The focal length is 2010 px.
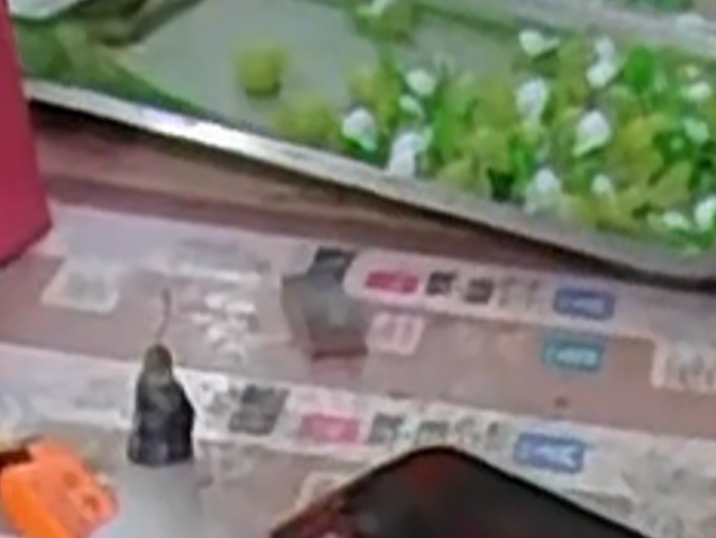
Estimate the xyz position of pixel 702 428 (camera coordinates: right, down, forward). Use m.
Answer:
(0.103, 0.048, 0.596)

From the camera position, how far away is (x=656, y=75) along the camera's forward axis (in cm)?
76.2

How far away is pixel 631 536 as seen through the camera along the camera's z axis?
1.729 feet

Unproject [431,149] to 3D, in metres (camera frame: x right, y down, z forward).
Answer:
(0.027, -0.043, 0.723)

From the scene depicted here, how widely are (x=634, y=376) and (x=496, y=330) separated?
55 mm

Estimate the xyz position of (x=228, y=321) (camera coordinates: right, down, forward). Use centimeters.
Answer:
(-4.0, 1.7, 63.8)

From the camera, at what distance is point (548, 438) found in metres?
0.580

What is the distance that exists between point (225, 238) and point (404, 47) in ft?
0.519

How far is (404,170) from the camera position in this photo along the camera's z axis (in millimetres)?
705

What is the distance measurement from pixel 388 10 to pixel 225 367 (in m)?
0.275

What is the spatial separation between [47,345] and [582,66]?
0.836 feet

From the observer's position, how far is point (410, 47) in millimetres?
826

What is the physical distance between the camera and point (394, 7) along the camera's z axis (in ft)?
2.776

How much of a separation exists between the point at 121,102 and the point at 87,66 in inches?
1.29

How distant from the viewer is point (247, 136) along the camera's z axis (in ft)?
2.417

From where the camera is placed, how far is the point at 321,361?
617 mm

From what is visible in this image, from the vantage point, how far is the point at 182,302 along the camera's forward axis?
0.667 meters
